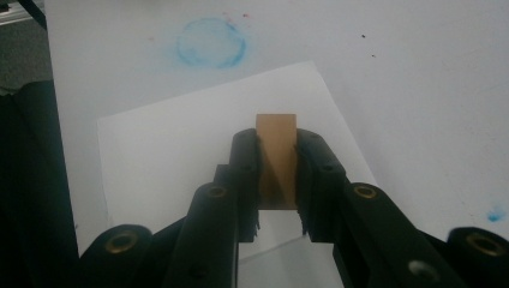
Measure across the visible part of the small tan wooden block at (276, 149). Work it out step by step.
True size ≈ 3.7 cm
Edges: (275, 114), (278, 208)
Size in the image = √((278 - 275)² + (208 - 114)²) = 94 px
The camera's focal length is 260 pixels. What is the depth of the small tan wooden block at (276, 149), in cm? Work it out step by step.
Depth = focal length · true size / size in the image = 260 · 3.7 / 94 = 10.2 cm
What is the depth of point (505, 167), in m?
0.163
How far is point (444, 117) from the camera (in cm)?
17.3
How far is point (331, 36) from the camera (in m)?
0.191
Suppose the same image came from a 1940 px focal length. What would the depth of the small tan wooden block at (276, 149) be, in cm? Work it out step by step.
Depth = focal length · true size / size in the image = 1940 · 3.7 / 94 = 76.4 cm
